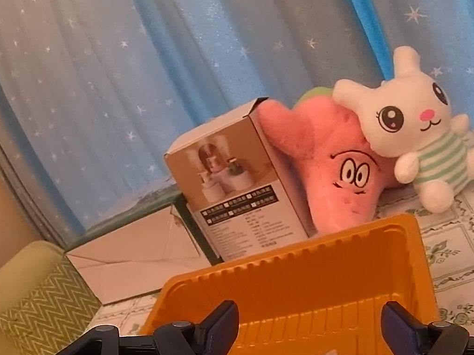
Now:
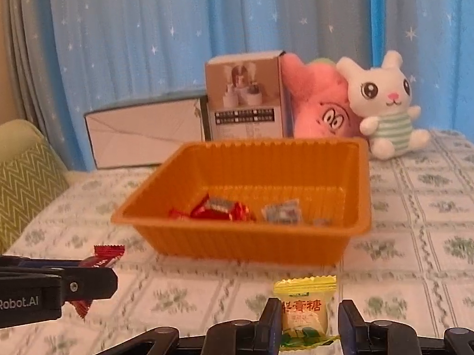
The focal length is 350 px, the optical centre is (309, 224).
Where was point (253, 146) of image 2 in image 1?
[252, 269]
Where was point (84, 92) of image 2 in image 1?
[85, 199]
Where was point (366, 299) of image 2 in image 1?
out of view
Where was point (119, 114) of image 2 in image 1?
[96, 245]
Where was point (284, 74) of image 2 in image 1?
[267, 133]
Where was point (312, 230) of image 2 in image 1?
out of view
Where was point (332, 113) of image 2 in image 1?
[351, 165]
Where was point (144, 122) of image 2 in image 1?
[126, 247]
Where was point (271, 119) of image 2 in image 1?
[274, 199]
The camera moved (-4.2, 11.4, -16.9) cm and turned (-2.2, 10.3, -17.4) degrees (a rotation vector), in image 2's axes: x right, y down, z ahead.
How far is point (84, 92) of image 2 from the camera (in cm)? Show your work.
Same point in image 1: (85, 199)
Lens distortion: too large to triangulate
Estimated depth ≈ 108.4 cm
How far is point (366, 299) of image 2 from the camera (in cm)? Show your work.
Same point in image 1: out of view, so can't triangulate
Estimated depth ≈ 31.4 cm
